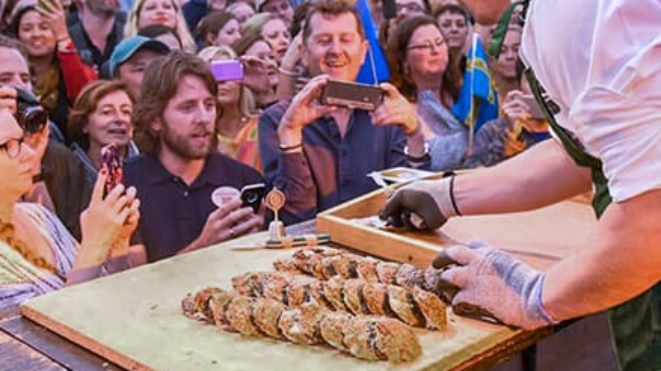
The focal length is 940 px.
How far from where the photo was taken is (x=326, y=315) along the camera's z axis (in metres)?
1.45

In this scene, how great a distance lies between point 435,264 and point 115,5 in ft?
13.0

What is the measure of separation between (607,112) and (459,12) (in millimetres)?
3964

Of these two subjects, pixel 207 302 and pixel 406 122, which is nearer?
pixel 207 302

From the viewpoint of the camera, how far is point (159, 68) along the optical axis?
2.90m

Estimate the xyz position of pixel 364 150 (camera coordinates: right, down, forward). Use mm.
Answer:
(117, -122, 3196)

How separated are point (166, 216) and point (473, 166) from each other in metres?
1.17

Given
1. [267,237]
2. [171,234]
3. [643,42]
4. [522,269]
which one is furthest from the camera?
[171,234]

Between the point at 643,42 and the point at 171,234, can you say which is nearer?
the point at 643,42

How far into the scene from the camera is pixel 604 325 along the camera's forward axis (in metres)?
2.87

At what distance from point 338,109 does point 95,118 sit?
0.78 meters

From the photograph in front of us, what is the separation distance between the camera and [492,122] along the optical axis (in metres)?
3.42

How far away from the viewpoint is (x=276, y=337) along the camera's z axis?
4.74 ft

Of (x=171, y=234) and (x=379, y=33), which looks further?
(x=379, y=33)

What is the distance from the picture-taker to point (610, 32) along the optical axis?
119 centimetres

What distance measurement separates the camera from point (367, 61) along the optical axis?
12.4 ft

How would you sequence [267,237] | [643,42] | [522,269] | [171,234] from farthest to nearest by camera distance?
[171,234], [267,237], [522,269], [643,42]

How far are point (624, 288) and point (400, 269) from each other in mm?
452

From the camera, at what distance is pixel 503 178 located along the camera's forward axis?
1.85 metres

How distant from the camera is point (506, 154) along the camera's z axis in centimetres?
329

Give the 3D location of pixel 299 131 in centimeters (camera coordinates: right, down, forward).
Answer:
(-10, -17, 295)

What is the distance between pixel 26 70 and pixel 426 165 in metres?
1.39

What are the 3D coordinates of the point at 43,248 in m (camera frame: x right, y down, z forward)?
(-0.70, 0.15, 2.34)
